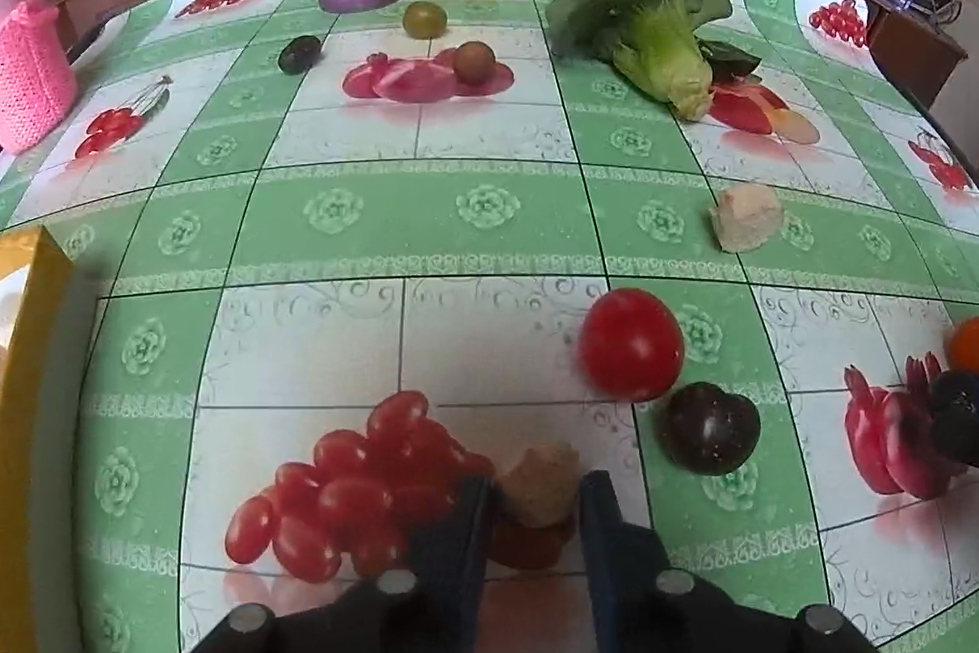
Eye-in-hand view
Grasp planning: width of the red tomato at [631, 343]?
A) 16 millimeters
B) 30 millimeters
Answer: B) 30 millimeters
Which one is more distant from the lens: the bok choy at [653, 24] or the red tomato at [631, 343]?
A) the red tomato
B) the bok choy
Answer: B) the bok choy
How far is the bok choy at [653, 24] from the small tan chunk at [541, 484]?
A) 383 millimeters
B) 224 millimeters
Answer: B) 224 millimeters
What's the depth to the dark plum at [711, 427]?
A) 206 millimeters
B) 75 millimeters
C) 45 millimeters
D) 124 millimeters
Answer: D) 124 millimeters
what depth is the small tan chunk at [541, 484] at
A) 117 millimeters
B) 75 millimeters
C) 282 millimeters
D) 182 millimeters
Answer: A) 117 millimeters
